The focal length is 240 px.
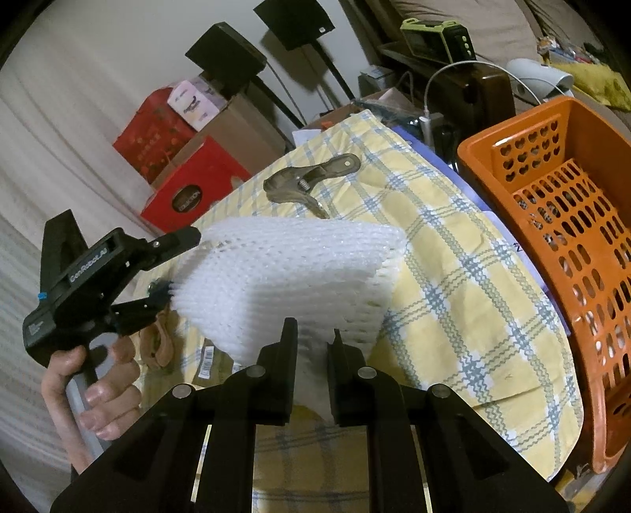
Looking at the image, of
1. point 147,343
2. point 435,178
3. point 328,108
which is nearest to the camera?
point 435,178

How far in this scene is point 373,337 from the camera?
127mm

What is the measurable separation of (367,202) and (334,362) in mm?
134

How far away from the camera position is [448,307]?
108 millimetres

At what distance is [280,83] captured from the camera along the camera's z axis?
2.571 ft

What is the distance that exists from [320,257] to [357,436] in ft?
0.35

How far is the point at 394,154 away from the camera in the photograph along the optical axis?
18.8 cm

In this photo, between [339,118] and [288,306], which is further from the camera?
[339,118]

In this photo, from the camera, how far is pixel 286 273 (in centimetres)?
15.4

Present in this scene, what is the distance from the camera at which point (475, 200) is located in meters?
0.14

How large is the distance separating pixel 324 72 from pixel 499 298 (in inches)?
40.29

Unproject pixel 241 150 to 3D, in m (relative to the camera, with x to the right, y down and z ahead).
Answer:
(-0.191, -0.316, 0.619)

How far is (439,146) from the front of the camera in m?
0.37

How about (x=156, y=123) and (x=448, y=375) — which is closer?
(x=448, y=375)

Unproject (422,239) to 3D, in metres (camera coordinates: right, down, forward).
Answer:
(0.069, -0.013, 0.136)

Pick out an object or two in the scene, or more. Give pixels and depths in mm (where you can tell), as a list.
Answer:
- white foam net sheet (299, 272)
- yellow checked cloth (453, 276): 112 mm
- orange perforated basket (552, 236)

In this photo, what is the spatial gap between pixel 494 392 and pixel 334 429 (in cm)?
8.3

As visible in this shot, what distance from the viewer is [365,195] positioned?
0.613 ft
